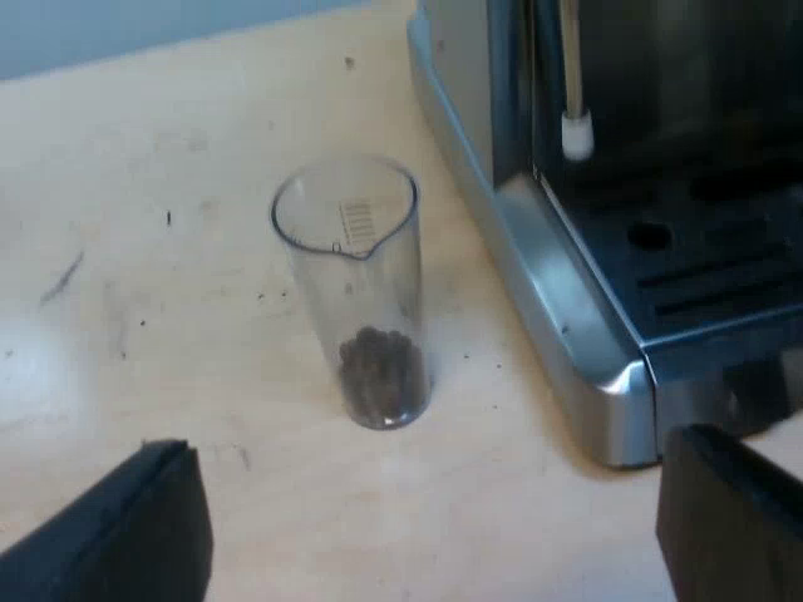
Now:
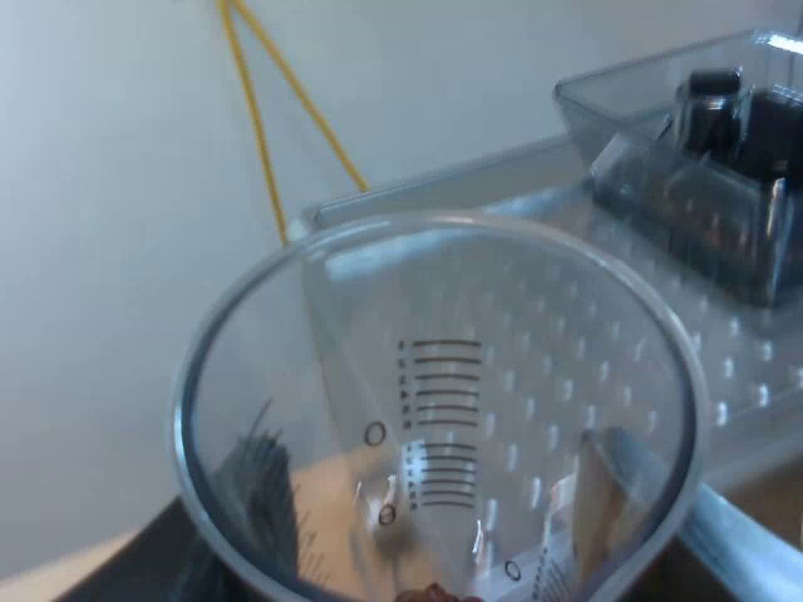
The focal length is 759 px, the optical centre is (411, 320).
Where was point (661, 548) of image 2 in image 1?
on the gripper
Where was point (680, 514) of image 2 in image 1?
on the gripper
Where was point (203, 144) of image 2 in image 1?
out of view
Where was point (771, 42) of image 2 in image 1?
out of view
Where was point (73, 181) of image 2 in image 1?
out of view
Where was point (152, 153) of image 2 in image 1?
out of view
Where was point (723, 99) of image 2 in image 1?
out of view
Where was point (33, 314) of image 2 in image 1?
out of view
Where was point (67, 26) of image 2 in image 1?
out of view
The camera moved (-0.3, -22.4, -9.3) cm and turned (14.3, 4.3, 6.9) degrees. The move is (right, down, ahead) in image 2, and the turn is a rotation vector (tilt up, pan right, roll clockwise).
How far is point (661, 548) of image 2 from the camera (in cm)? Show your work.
In image 1: it moves with the camera, so can't triangulate
Estimated depth ≈ 8.6 cm
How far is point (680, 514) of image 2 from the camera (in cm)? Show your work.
In image 1: it moves with the camera, so can't triangulate
Estimated depth ≈ 8.7 cm
